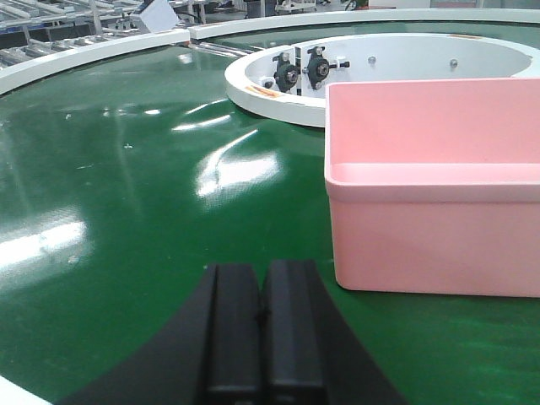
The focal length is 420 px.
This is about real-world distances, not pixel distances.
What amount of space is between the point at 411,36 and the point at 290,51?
12.24 inches

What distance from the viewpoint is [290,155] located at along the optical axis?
550 millimetres

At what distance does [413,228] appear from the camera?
0.286 m

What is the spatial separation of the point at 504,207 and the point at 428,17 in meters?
1.447

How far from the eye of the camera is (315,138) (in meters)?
0.593

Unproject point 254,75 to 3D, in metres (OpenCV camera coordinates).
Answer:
(-0.013, -0.243, 0.926)

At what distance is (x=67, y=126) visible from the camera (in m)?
0.716

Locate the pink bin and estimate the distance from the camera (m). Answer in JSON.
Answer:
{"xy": [430, 186], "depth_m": 0.266}

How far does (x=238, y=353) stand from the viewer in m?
0.086

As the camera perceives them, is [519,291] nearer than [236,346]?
No

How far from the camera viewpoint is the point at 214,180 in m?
0.506

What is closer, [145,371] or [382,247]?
[145,371]

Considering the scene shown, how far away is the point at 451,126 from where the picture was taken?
1.552ft

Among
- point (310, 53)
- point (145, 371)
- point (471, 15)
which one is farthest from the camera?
point (471, 15)

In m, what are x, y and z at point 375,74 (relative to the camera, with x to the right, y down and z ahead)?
(0.310, -0.297, 1.127)

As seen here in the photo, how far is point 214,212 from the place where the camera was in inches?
17.33

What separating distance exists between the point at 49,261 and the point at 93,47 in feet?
3.192

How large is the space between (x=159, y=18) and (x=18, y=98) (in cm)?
102.4
